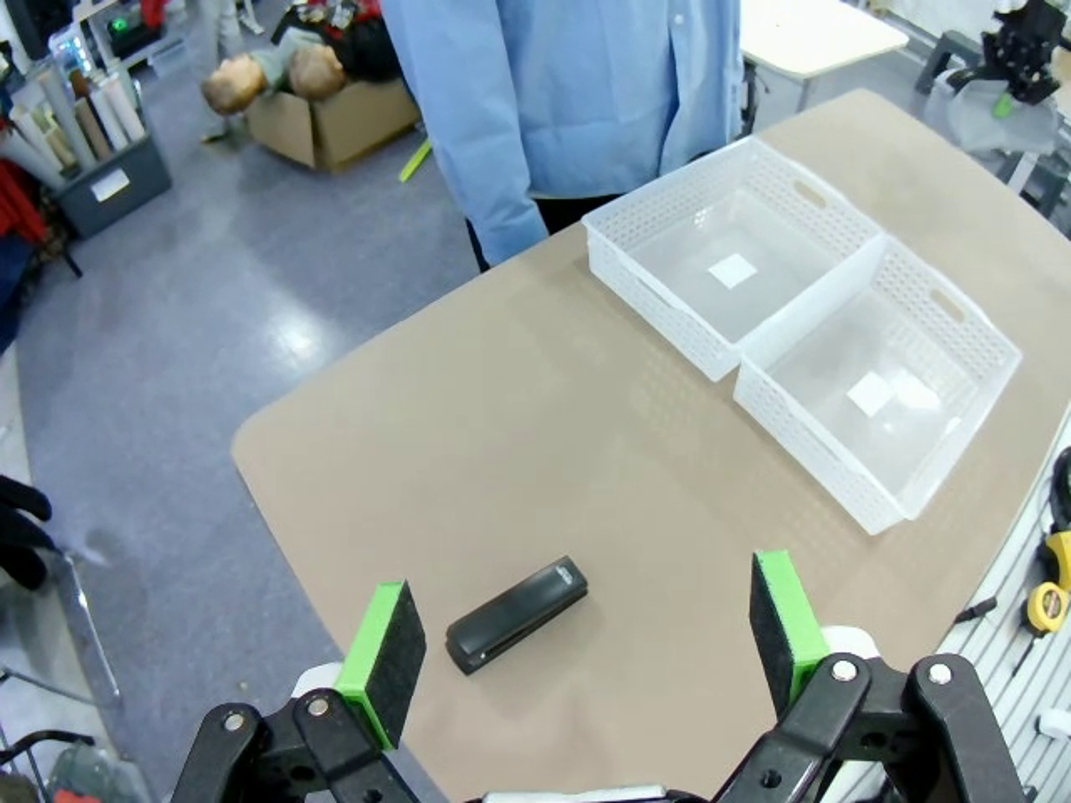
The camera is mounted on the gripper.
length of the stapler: 11.7 centimeters
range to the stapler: 43.3 centimeters
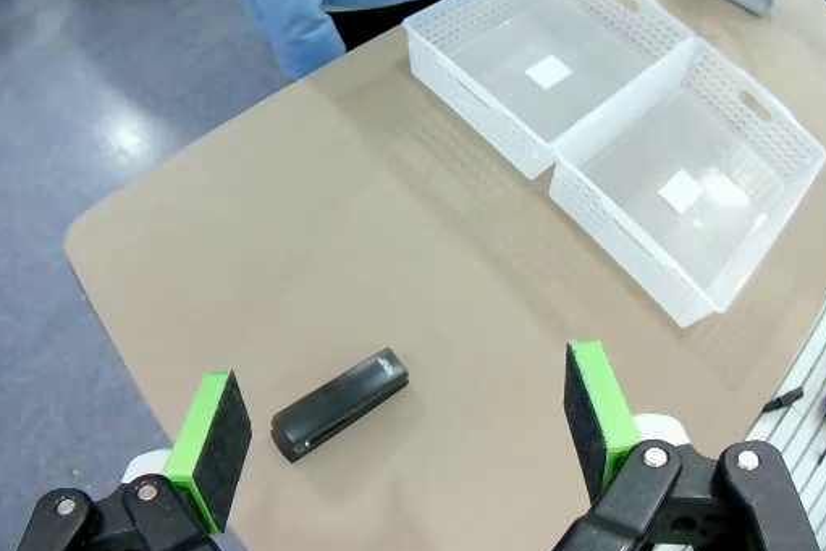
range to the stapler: 43.4 centimeters
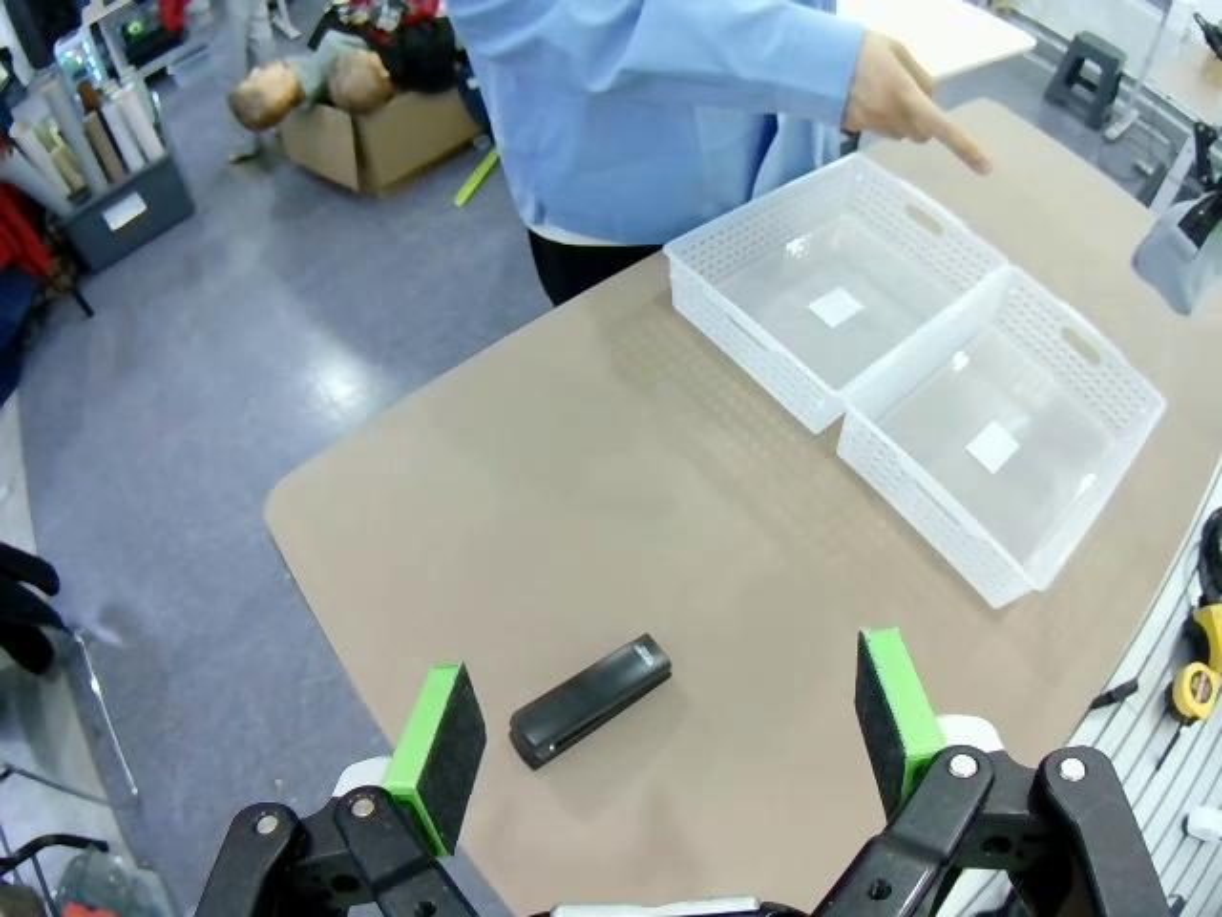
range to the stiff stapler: 43.3 centimeters
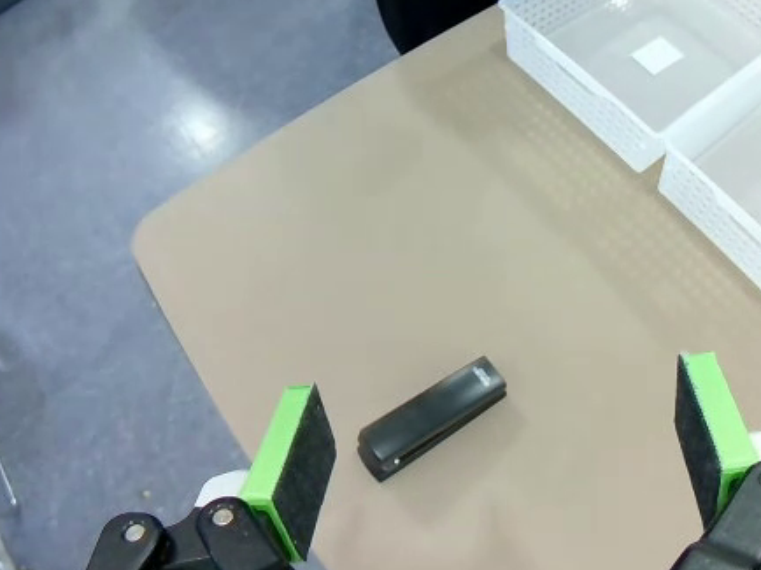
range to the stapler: 43.3 centimeters
